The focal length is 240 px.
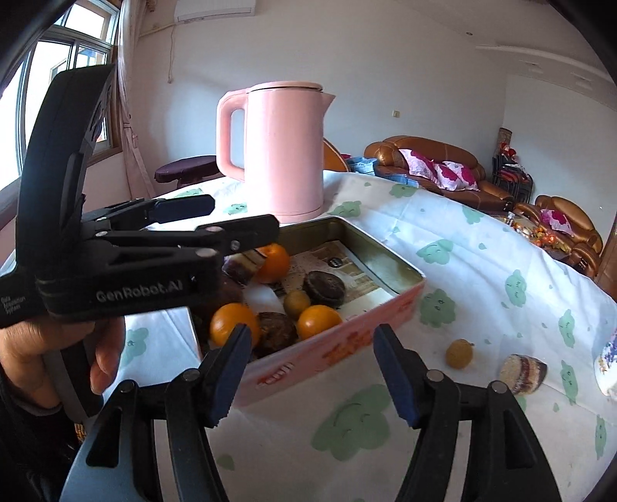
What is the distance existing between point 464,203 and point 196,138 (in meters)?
2.836

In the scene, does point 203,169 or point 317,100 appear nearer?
point 317,100

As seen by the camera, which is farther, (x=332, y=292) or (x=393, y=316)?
(x=332, y=292)

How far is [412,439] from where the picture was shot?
4.82 inches

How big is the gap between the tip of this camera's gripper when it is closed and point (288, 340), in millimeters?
53

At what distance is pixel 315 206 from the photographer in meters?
0.393

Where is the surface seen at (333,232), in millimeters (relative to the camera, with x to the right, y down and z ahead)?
(28, -44, 309)

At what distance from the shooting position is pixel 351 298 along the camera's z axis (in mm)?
241

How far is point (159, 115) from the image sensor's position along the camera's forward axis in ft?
5.272

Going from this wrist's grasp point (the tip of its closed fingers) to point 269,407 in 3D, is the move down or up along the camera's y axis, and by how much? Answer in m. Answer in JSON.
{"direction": "down", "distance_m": 0.064}

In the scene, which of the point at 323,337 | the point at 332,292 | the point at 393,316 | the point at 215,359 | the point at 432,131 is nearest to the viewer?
the point at 215,359

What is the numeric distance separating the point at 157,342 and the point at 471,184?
320.6 cm

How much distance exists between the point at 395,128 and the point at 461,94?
1432mm

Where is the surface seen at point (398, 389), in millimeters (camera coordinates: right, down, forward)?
(34, 48, 79)

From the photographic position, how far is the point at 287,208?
0.370 metres

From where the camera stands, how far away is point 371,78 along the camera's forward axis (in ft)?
6.542

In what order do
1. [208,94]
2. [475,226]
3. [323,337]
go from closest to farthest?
[323,337] → [475,226] → [208,94]

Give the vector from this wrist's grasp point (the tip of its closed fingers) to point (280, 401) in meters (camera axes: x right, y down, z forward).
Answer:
(-0.023, 0.061, 0.021)

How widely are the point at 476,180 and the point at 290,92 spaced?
136.09 inches

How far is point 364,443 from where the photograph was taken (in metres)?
0.124

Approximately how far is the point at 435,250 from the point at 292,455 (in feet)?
1.051

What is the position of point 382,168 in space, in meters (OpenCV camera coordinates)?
(0.699, -0.963, 2.134)

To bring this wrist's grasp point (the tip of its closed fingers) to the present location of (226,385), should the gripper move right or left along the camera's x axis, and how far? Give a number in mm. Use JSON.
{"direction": "left", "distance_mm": 33}

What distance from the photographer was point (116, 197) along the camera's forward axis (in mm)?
1495

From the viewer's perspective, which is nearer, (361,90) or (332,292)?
(332,292)

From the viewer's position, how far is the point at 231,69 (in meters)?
1.593

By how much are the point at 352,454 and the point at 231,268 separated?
0.173m
